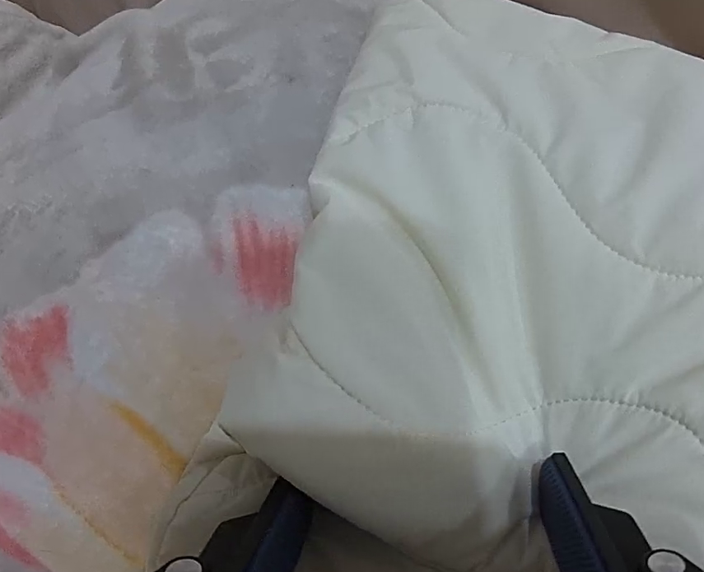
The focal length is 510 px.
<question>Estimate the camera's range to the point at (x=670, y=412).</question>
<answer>around 10.2 cm</answer>
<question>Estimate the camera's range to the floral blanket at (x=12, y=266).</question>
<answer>around 19.1 cm</answer>
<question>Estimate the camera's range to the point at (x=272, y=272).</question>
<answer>around 18.0 cm</answer>
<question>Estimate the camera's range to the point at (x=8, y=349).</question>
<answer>around 16.5 cm</answer>
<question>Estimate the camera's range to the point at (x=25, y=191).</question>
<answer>around 21.8 cm</answer>
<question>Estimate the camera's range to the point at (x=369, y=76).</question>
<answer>around 16.7 cm</answer>
